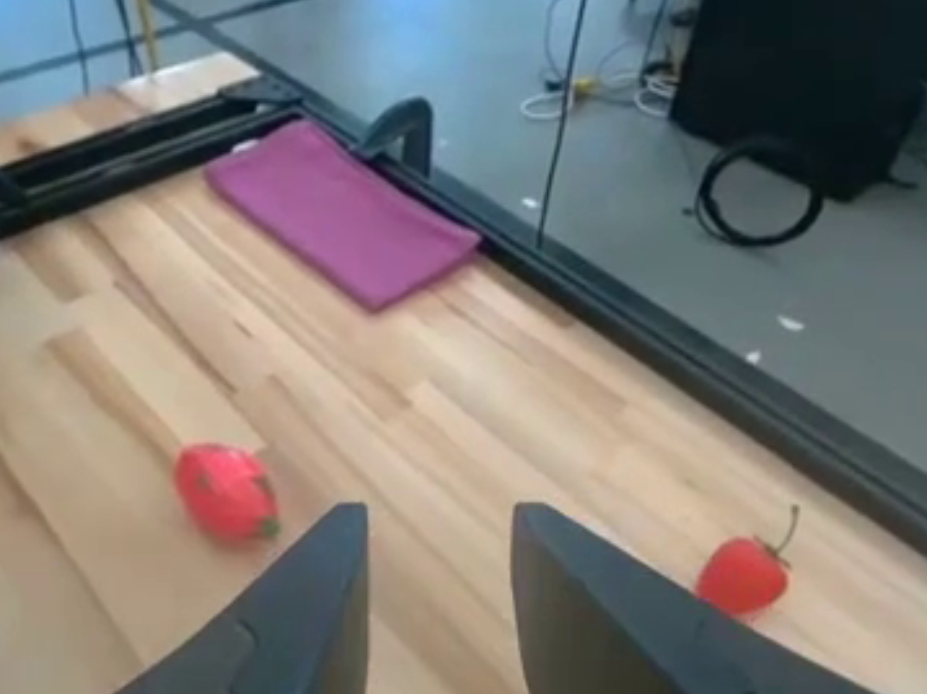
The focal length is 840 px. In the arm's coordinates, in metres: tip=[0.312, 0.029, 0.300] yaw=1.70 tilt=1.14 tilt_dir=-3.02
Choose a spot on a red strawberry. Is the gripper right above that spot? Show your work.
Red strawberry: pixel (744, 576)
Where the gripper would land: below the image
Error right in the image ≈ 0.192 m
Error up in the image ≈ 0.179 m
Image right, in the arm's axes = (cos(yaw), sin(yaw)) = (cos(1.70), sin(1.70)) = (-0.129, 0.992)
Image up, in the arm's axes = (-sin(yaw), cos(yaw)) = (-0.992, -0.129)
Move = error right · image right + error up · image up = 0.192 · (-0.129, 0.992) + 0.179 · (-0.992, -0.129) = (-0.202, 0.167) m
New position = tip + move = (0.312, 0.029) + (-0.202, 0.167) = (0.110, 0.196) m
Distance to move = √((-0.202)² + 0.167²) = 0.262 m
Lined up (within 0.02 m)? 0.262 ≥ 0.02, so no
